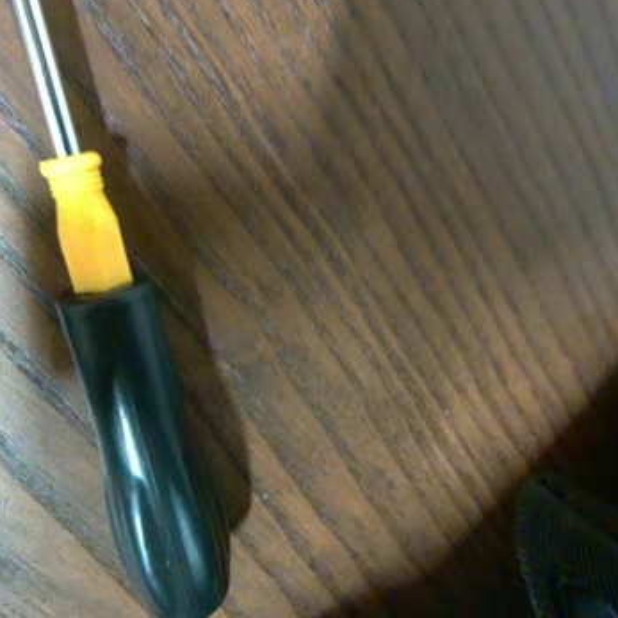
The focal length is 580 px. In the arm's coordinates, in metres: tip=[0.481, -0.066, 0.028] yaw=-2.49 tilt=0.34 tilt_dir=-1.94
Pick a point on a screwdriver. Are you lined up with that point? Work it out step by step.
Screwdriver: at (166, 504)
Where the gripper would land: (208, 405)
Gap right in the image ≈ -0.012 m
Gap up in the image ≈ -0.011 m
Image right, in the arm's axes = (cos(yaw), sin(yaw)) = (cos(-2.49), sin(-2.49)) = (-0.795, -0.606)
Image up, in the arm's axes = (-sin(yaw), cos(yaw)) = (0.606, -0.795)
Move = gap right × image right + gap up × image up = -0.012 × (-0.795, -0.606) + (-0.011) × (0.606, -0.795) = (0.003, 0.016) m
Goal = tip + move = (0.481, -0.066) + (0.003, 0.016) = (0.484, -0.050) m
Length of the move = √(0.003² + 0.016²) = 0.016 m
Lined up (within 0.02 m)? 0.016 < 0.02, so yes
